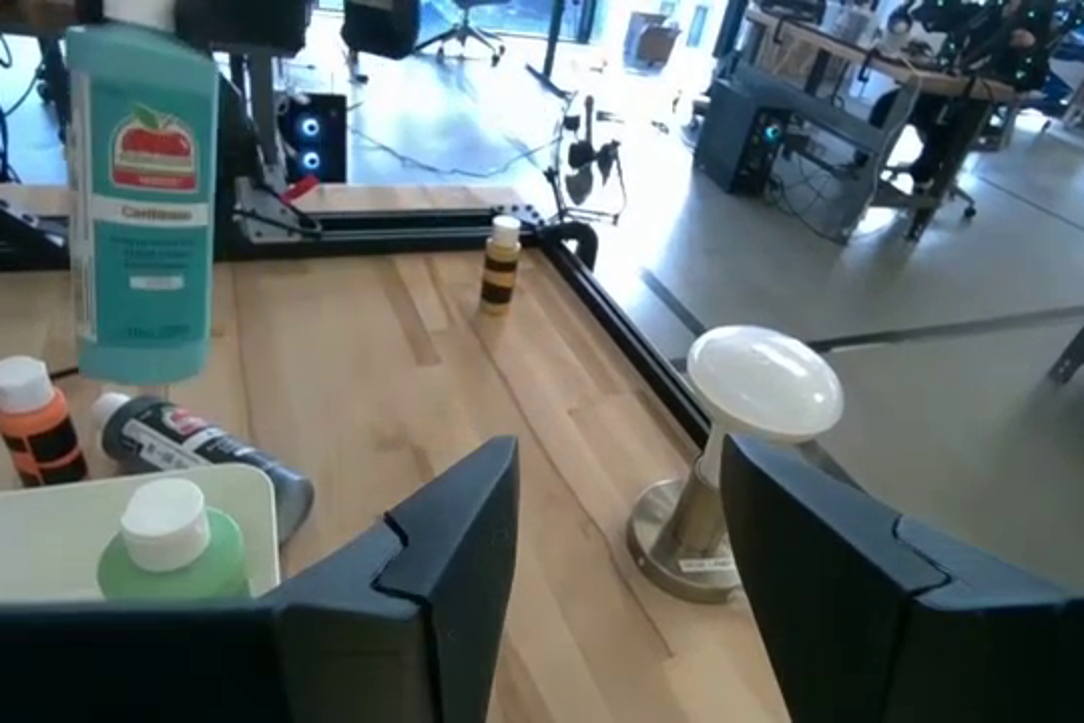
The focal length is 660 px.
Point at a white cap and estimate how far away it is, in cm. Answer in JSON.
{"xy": [163, 521], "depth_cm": 23.4}
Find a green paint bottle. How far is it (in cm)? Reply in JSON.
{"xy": [145, 81], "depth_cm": 23.7}
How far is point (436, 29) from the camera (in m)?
4.77
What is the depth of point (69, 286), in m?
0.59
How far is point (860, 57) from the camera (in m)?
2.86
